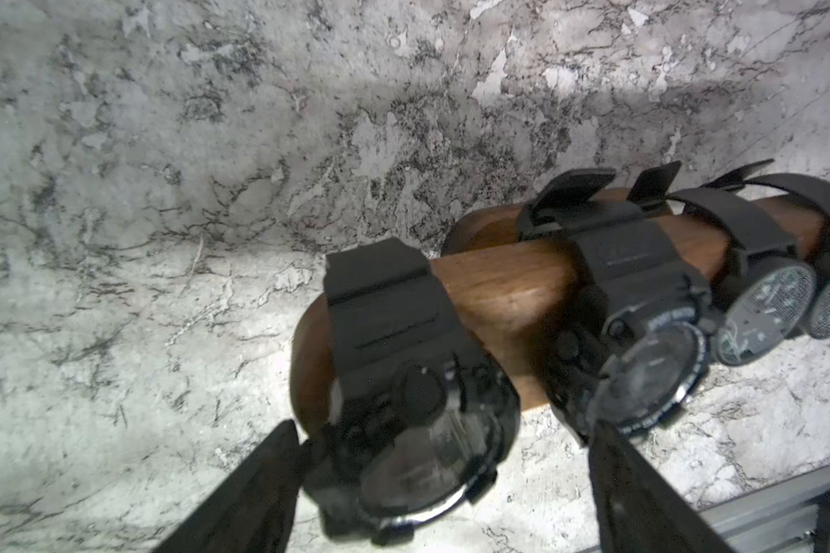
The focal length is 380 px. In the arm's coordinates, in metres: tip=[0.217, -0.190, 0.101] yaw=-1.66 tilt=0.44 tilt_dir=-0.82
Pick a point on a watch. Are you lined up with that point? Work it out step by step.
Watch: at (412, 424)
Going straight down, the gripper lands at: (437, 438)
Gap right in the picture ≈ -0.009 m
Gap up in the picture ≈ 0.015 m
Picture right, in the arm's axes = (cos(yaw), sin(yaw)) = (cos(-1.66), sin(-1.66)) = (-0.089, -0.996)
Picture up, in the arm's axes = (-sin(yaw), cos(yaw)) = (0.996, -0.089)
Move = gap right × picture right + gap up × picture up = -0.009 × (-0.089, -0.996) + 0.015 × (0.996, -0.089) = (0.016, 0.008) m
Target = tip + move = (0.217, -0.190) + (0.016, 0.008) = (0.233, -0.182) m
Length of the move = √(0.016² + 0.008²) = 0.018 m
Lined up (within 0.02 m)? 0.018 < 0.02, so yes
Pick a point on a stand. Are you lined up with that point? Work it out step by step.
Stand: at (505, 283)
Going straight down, the gripper lands at: (437, 438)
Gap right in the picture ≈ 0.023 m
Gap up in the picture ≈ 0.032 m
Picture right, in the arm's axes = (cos(yaw), sin(yaw)) = (cos(-1.66), sin(-1.66)) = (-0.089, -0.996)
Picture up, in the arm's axes = (-sin(yaw), cos(yaw)) = (0.996, -0.089)
Move = gap right × picture right + gap up × picture up = 0.023 × (-0.089, -0.996) + 0.032 × (0.996, -0.089) = (0.030, -0.026) m
Target = tip + move = (0.217, -0.190) + (0.030, -0.026) = (0.247, -0.216) m
Length of the move = √(0.030² + (-0.026)²) = 0.040 m
Lined up (within 0.02 m)? 0.040 ≥ 0.02, so no
